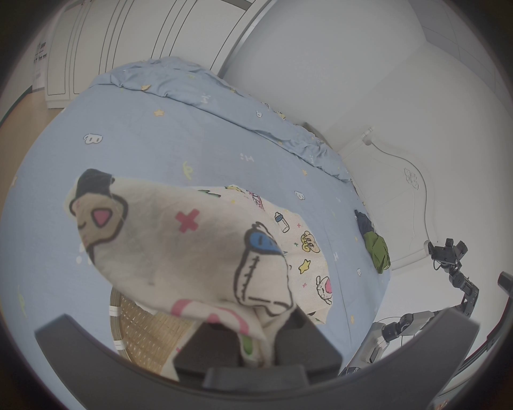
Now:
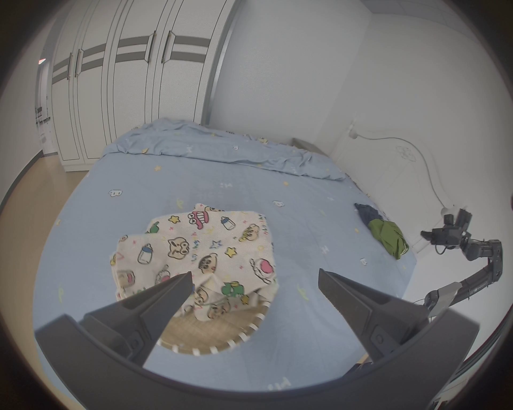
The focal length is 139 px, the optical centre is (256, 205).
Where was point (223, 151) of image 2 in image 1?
[245, 114]
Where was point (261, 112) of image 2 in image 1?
[283, 86]
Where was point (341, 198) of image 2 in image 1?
[346, 201]
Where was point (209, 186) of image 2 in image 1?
[226, 154]
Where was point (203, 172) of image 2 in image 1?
[219, 133]
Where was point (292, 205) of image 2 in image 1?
[311, 201]
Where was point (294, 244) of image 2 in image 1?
hidden
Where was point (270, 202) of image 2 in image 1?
[292, 192]
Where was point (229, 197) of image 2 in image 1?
[251, 175]
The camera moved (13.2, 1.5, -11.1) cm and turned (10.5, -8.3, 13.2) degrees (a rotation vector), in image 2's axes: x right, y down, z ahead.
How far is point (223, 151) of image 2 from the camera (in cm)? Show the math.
Match in image 1: (245, 114)
Lens distortion: too large to triangulate
Estimated depth ≈ 70.0 cm
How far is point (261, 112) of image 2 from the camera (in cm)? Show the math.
Match in image 1: (283, 86)
Lens distortion: too large to triangulate
Estimated depth ≈ 148.8 cm
